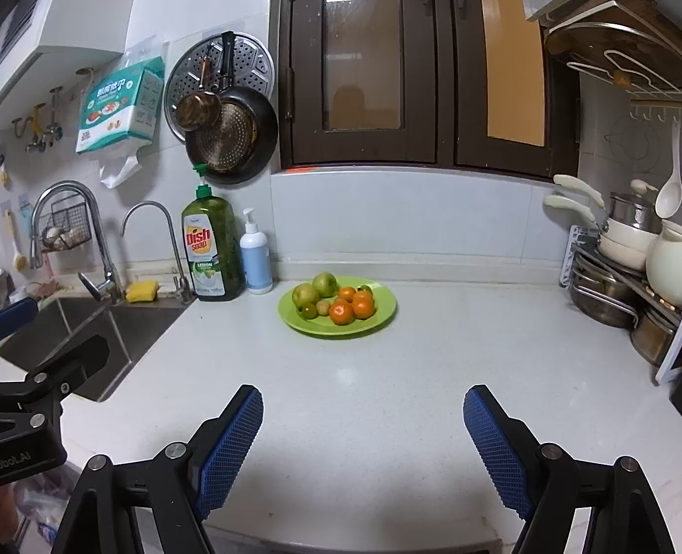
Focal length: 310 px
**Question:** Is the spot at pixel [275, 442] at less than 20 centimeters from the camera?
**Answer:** nope

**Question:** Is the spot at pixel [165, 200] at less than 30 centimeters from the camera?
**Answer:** nope

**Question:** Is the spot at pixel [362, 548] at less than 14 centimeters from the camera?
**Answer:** nope

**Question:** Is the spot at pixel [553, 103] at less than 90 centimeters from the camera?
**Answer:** yep

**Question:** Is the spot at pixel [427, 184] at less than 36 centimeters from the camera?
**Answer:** nope

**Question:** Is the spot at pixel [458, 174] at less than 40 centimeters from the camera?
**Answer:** nope

